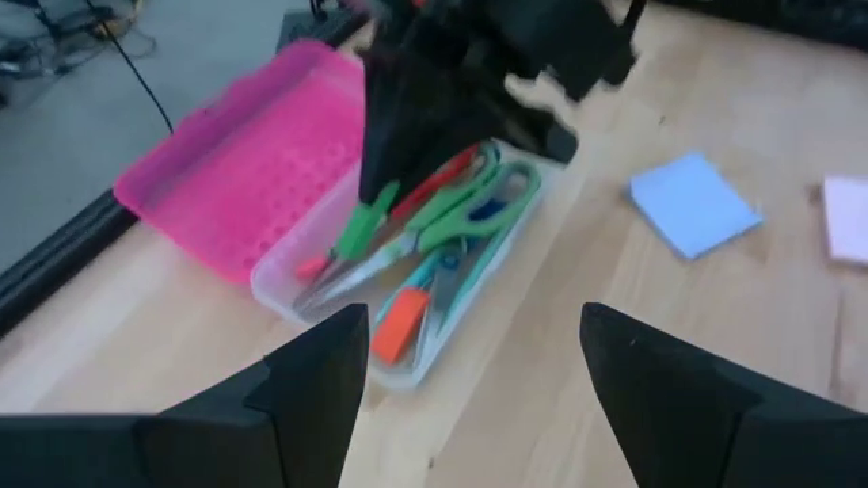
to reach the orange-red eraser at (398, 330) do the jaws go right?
No

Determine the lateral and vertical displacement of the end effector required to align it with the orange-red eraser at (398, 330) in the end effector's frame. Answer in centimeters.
Left by 3.6 cm, down by 9.0 cm

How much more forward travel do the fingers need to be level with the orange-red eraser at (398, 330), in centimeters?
14.9 cm

